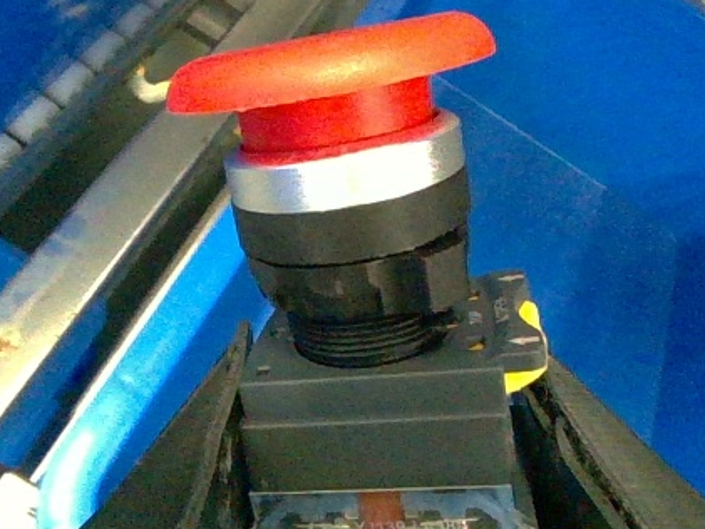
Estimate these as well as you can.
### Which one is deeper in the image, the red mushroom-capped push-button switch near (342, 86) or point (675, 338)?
point (675, 338)

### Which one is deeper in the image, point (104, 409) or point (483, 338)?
point (104, 409)

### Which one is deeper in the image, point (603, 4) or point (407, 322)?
point (603, 4)

